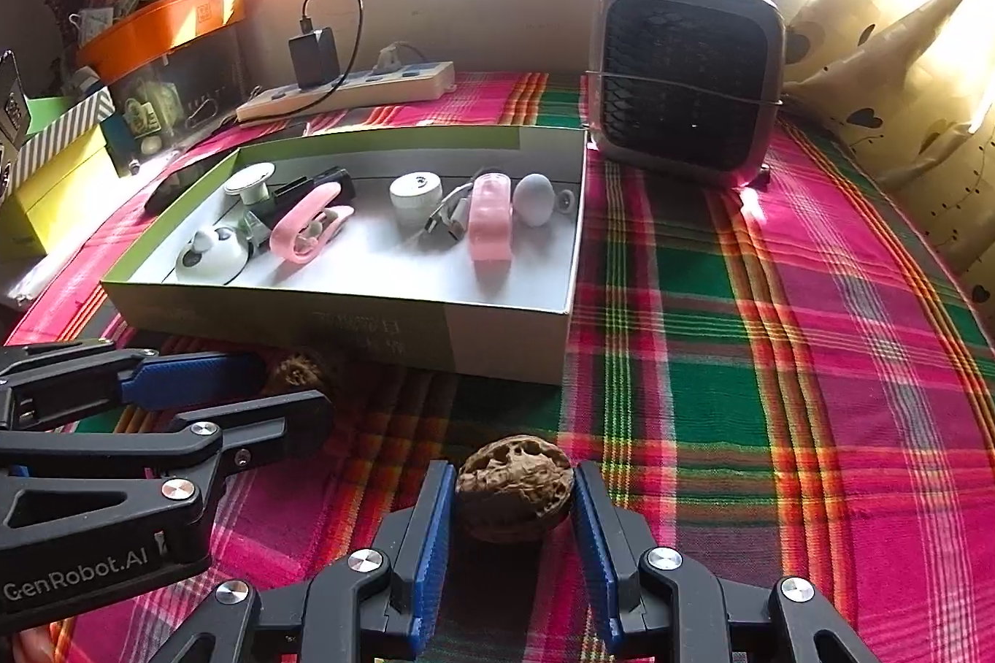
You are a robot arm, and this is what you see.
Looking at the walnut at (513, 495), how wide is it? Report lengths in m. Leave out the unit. 0.029
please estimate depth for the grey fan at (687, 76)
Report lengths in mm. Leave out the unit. 200
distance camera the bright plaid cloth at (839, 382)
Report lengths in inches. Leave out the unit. 5.9
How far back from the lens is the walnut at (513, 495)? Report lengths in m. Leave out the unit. 0.104
